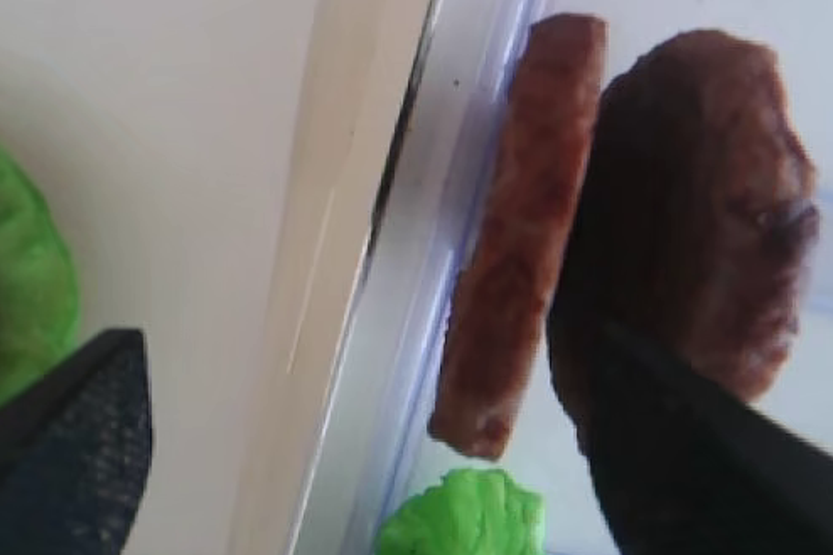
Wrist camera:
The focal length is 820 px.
Input: Would the meat patty near (505, 289) go between two walls 1 inch apart? Return a boolean.
Output: true
